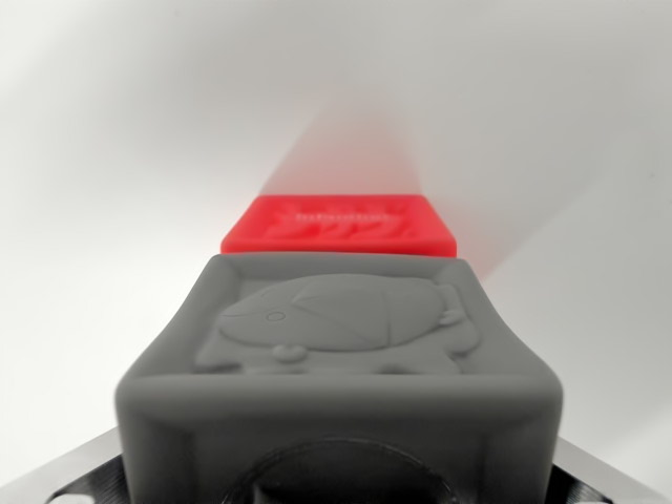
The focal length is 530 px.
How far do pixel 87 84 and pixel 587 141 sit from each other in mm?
152

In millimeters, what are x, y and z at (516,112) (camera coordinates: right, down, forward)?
(52, -43, 161)

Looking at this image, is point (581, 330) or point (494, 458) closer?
point (494, 458)

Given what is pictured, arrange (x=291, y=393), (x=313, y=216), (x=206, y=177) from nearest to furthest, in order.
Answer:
(x=291, y=393), (x=313, y=216), (x=206, y=177)

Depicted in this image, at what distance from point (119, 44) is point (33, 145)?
0.042 meters

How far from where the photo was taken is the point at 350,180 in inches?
6.61

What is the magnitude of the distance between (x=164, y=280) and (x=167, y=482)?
0.371 feet

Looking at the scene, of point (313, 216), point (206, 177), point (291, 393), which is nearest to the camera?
point (291, 393)

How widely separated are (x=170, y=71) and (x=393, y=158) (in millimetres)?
71

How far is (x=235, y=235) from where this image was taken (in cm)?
12.5

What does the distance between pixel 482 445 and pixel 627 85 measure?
132mm

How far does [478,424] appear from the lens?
72 mm

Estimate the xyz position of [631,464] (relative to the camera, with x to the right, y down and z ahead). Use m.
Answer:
(0.107, 0.079, 0.200)

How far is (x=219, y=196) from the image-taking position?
17.0 centimetres

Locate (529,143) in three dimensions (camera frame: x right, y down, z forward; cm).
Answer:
(5.7, -3.4, 16.4)

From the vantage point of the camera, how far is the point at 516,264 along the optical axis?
0.577ft

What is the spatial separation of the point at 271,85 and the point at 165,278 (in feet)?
0.238

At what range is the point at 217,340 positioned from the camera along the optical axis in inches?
3.21

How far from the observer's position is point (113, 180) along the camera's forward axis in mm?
168

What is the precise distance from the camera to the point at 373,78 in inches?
6.24

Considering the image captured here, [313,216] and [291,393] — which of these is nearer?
[291,393]

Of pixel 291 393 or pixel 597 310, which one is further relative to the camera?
pixel 597 310

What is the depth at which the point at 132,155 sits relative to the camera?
16.6 centimetres
